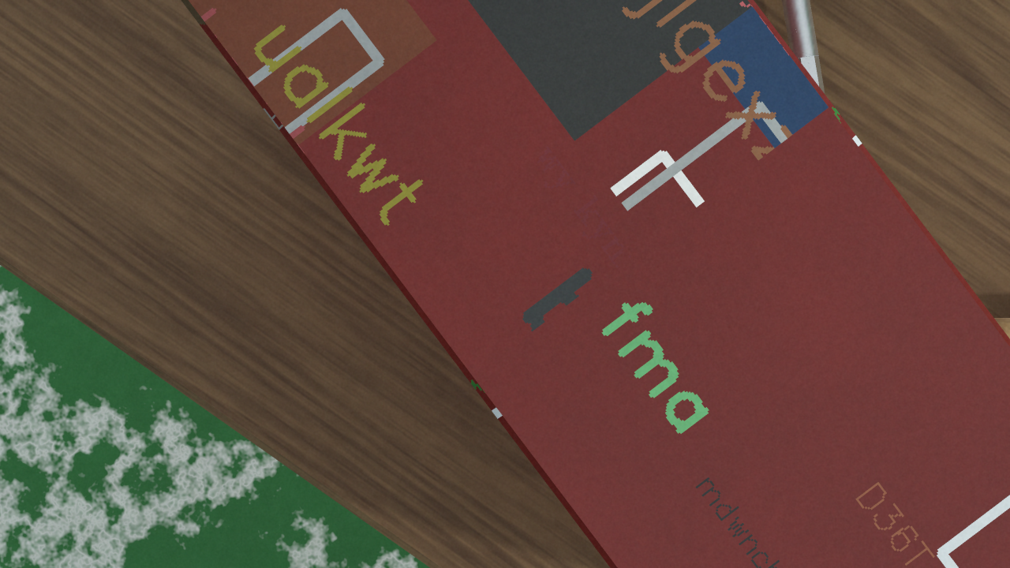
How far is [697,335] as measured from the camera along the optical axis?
22.1cm

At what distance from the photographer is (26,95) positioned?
16.75 inches

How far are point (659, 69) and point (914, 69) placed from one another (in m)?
0.222

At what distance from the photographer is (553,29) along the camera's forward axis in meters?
0.221

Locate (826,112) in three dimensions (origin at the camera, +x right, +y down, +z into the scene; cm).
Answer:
(4.2, -2.2, 22.1)

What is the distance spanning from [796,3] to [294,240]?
13.6 cm

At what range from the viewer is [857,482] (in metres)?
0.221

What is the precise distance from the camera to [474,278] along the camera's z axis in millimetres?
221

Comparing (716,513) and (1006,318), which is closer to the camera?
(716,513)

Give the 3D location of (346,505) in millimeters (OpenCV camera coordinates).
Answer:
(-40, 56, 427)

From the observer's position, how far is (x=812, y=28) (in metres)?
0.412

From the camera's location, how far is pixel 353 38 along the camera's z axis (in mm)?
221

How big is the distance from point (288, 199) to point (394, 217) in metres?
0.209

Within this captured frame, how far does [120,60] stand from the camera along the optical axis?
0.425 metres

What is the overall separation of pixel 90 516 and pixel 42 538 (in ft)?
0.109

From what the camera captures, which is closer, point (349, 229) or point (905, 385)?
point (905, 385)

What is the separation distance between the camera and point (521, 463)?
42.5 cm

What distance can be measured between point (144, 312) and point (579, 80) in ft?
0.755

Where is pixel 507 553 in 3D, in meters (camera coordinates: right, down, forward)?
(0.001, 0.068, 0.425)

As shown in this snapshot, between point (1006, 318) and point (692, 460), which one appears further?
point (1006, 318)
